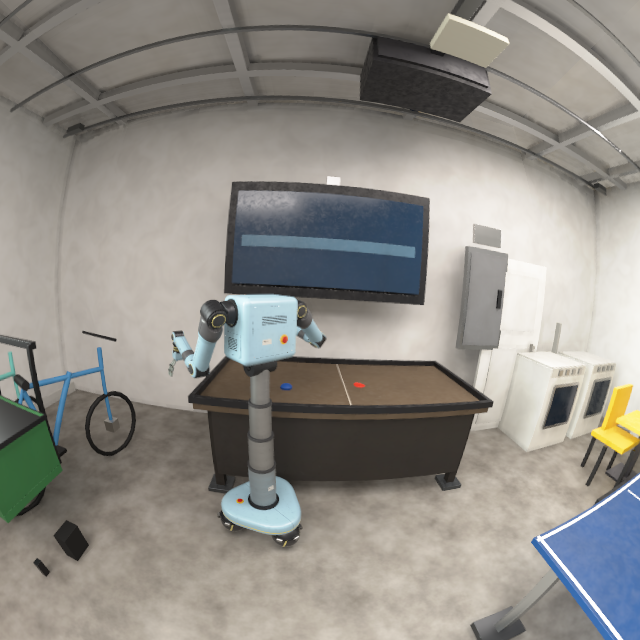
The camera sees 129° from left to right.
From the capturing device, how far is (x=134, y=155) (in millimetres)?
2498

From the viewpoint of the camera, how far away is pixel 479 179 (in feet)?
9.027

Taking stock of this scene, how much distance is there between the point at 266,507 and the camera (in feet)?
4.695

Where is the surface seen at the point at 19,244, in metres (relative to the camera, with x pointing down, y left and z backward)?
(-0.874, 3.478, -1.878)

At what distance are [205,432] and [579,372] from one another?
4.062 metres

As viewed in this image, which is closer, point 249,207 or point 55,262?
point 249,207

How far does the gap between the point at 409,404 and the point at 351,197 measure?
5.848 feet

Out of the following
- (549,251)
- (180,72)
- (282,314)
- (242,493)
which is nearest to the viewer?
(282,314)

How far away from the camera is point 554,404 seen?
7.140ft

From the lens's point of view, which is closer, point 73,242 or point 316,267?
point 316,267

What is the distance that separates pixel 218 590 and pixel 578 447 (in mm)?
3766

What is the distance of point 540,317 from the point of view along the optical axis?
105.47 inches

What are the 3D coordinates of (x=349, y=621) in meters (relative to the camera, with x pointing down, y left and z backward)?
(1.516, -0.148, -0.846)

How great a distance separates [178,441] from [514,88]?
4.671 metres

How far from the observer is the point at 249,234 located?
2364mm

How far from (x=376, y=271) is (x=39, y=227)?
4.057 meters

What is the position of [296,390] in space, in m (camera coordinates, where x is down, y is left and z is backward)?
(0.519, 0.173, -2.047)

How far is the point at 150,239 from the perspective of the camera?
2.685 m

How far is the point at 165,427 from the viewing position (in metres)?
2.562

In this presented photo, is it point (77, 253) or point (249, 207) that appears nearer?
point (249, 207)

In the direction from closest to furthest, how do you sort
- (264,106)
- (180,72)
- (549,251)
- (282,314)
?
(282,314), (180,72), (264,106), (549,251)

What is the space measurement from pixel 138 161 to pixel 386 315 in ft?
11.173

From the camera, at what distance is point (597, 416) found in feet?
7.610
